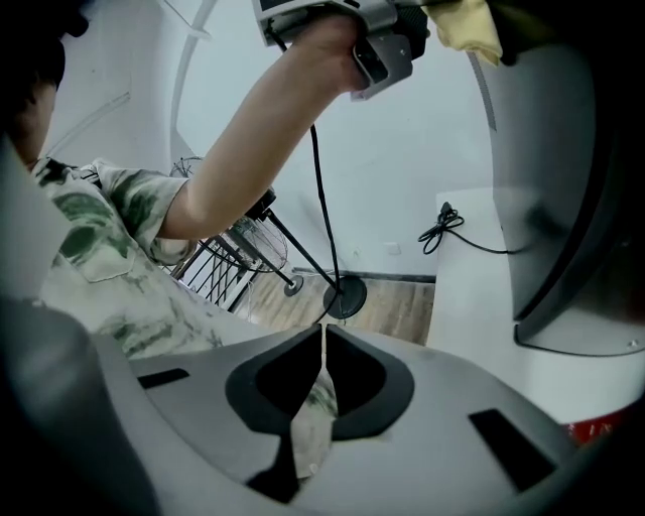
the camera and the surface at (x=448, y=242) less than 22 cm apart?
no
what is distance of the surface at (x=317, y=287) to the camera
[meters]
1.631 m
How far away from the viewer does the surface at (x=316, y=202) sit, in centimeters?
94.8 cm
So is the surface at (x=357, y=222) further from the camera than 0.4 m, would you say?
yes
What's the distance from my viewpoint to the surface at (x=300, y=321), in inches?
56.7 in
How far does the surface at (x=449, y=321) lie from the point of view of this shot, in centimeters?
23.0 cm
